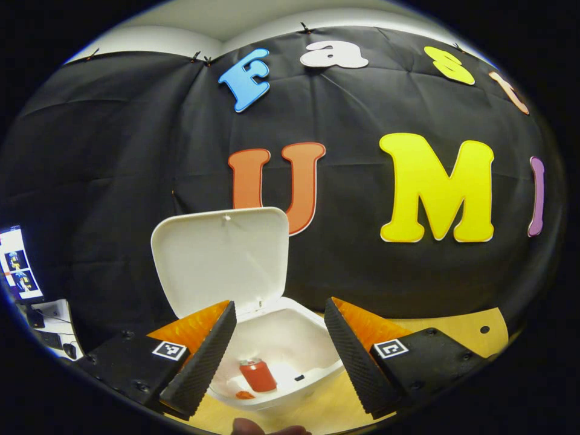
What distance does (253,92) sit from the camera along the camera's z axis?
0.543 meters

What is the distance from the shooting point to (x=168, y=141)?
23.95 inches

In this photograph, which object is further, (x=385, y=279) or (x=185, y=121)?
(x=185, y=121)

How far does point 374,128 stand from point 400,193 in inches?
7.82

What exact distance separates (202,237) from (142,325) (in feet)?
2.643

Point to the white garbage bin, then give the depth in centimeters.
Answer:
(316, 336), 25.1 centimeters

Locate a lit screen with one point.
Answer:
[17,266]

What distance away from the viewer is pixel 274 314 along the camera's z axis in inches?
11.53

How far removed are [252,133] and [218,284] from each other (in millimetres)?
518

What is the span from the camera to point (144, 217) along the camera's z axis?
57.1 cm

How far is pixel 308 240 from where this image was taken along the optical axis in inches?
20.38

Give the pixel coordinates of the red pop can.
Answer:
(258, 374)

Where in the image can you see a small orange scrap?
(244, 395)

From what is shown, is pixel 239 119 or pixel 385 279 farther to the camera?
pixel 239 119

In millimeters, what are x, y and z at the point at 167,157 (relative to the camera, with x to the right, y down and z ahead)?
(-480, -272, 616)

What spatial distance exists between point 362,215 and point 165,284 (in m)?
0.435

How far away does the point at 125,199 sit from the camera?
50.6 centimetres

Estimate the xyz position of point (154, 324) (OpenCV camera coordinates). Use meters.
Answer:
(-0.601, 0.533, 0.571)

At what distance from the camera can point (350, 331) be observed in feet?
0.288

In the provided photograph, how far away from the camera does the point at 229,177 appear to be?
59.8 centimetres

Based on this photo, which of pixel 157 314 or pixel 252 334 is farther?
pixel 157 314
